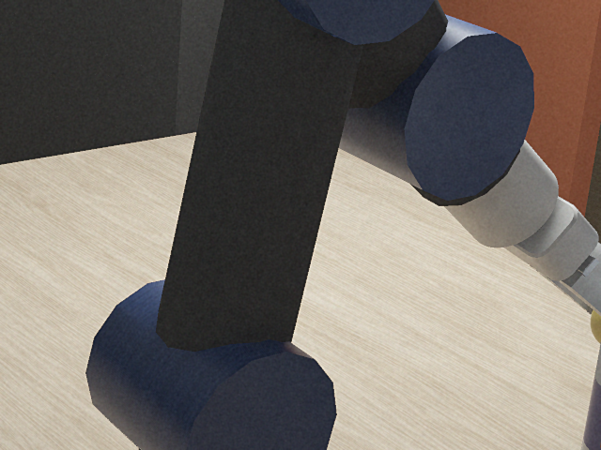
Operator: Can you tell if the surface at 197,19 is more than 60 in away from the camera? Answer yes or no.
Robot: Yes
Operator: Need depth of the surface at 593,217 from the camera. I need it in inches. Number only.
Robot: 169
Operator: Can you tell how far the surface at 594,442 is from the camera? I need it in inches. Number only.
Robot: 37
Operator: Depth estimate for the surface at 423,169, please. I need it in inches. Number only.
Robot: 32
Operator: distance camera the surface at 333,111
I need it in inches. Number only.
Robot: 30
Operator: Camera distance of the surface at 198,340? I need it in inches. Number only.
Robot: 31
Operator: I want to know how far the surface at 523,439 is from the camera. I need it in inches. Number only.
Robot: 43
